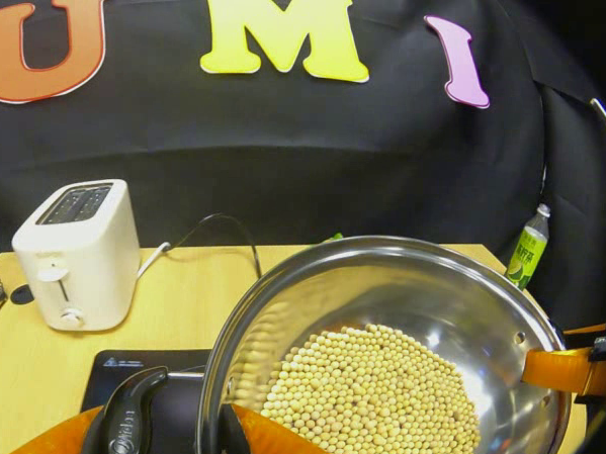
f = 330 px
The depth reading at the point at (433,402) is 0.188 meters.
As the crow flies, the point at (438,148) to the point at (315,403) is 0.703 meters.
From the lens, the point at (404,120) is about 0.650 meters away.
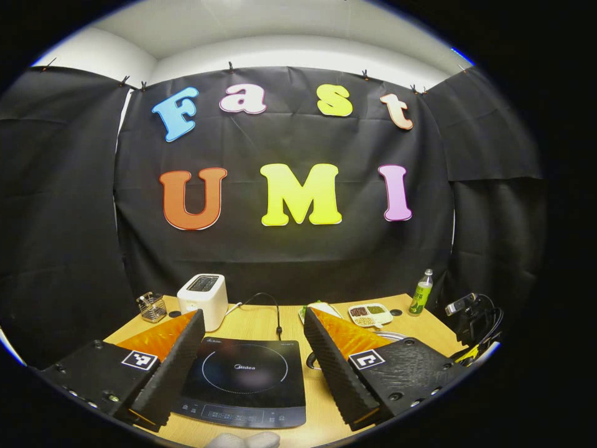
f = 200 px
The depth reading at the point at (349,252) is 0.828 meters.
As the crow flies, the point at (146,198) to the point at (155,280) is 0.440 meters.
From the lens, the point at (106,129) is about 0.470 meters away.
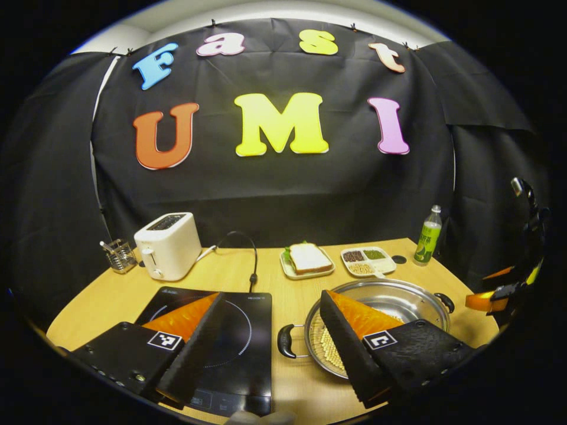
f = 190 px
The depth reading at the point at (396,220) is 0.708 meters.
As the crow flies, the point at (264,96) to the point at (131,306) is 0.847 meters.
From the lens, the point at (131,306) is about 0.287 meters away.
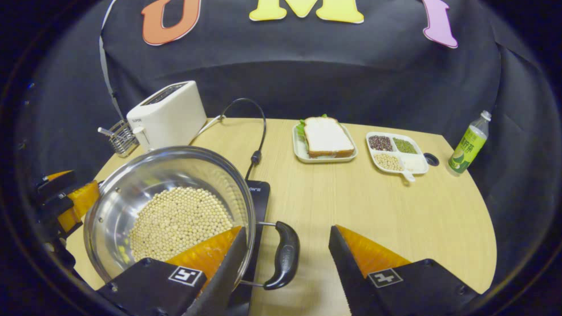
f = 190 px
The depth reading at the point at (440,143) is 0.445 meters.
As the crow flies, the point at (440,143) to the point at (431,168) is 0.186 meters.
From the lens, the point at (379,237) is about 0.257 meters away.
